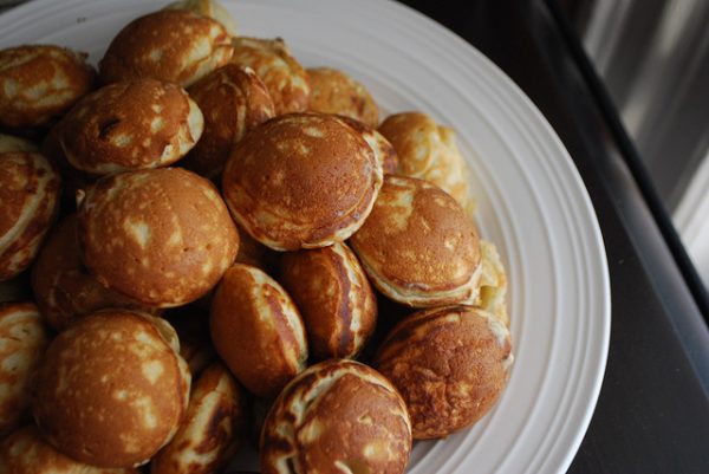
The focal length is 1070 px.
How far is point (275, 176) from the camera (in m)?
0.31
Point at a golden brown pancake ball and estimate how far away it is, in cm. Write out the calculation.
Position in the image: (156, 235)
Edge pixels: (78, 219), (236, 251)
Apparent span = sqrt((236 - 78)^2 + (251 - 219)^2) = 161 px
Physical span ≈ 4.5 cm
Depth = focal length * physical span / apparent span = 1070 * 4.5 / 161 = 29.9 cm
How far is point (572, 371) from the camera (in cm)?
33.8
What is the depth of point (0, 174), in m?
0.31
